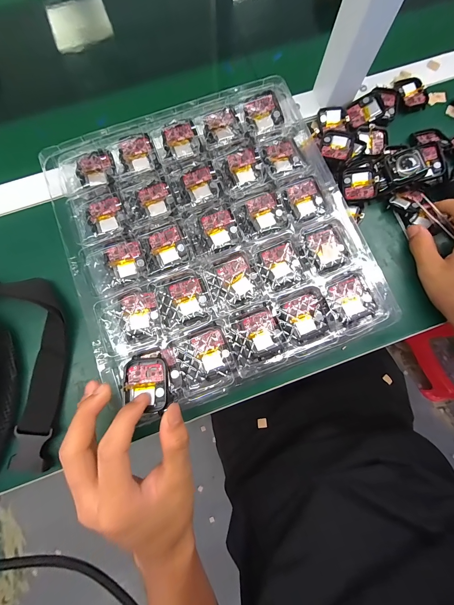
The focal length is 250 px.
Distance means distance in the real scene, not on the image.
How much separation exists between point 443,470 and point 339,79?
52.1 cm

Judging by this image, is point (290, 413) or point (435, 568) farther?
point (290, 413)

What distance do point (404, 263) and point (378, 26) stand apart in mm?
244

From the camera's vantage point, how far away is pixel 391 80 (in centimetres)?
35.0

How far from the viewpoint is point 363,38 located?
261mm

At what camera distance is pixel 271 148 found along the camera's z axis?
10.90 inches

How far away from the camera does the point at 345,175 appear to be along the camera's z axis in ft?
1.001

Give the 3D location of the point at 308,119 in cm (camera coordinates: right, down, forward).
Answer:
(10.7, -24.1, 33.4)

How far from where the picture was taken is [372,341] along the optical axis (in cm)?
28.8

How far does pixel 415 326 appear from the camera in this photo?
286 mm

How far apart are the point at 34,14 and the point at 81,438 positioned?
3.988 ft

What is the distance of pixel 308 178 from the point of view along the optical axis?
0.859 ft

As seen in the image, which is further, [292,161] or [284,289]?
[292,161]

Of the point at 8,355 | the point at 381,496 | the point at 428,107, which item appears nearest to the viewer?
the point at 8,355

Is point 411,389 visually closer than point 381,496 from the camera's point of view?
No

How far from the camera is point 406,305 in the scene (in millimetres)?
294

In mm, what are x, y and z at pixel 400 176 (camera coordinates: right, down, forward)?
(198, -144, 290)

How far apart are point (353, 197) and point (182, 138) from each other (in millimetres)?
206

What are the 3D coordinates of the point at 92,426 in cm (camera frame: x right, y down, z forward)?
(-10.2, 9.4, 19.1)

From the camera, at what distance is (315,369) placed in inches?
11.21

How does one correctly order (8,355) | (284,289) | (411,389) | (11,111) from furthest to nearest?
(411,389)
(11,111)
(8,355)
(284,289)

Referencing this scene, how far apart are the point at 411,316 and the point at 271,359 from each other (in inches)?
6.97

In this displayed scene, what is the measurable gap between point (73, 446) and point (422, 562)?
351 millimetres
